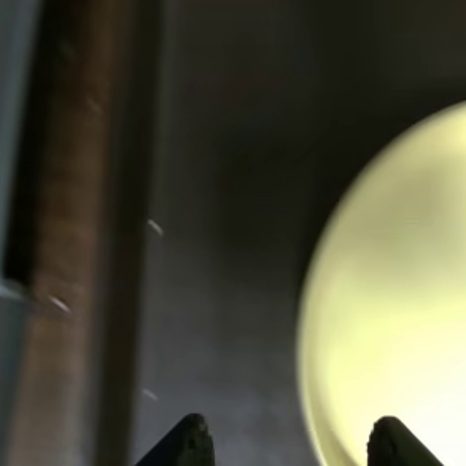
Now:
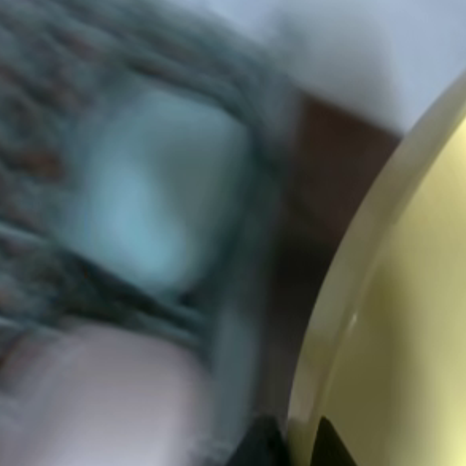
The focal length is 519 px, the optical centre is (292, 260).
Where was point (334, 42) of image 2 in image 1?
out of view
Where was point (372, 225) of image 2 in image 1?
moved
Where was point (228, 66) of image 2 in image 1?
out of view
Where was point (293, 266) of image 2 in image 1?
out of view
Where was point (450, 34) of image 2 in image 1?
out of view
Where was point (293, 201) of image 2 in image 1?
out of view
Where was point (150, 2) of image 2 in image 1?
out of view
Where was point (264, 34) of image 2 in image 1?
out of view
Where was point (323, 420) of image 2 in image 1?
on the gripper
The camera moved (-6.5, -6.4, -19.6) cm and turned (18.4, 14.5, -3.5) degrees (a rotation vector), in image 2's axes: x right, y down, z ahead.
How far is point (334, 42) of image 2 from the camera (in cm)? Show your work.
Same point in image 1: out of view, so can't triangulate
Estimated depth ≈ 43.6 cm
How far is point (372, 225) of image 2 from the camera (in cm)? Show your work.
Same point in image 1: it moved, so can't triangulate
Estimated depth ≈ 9.1 cm
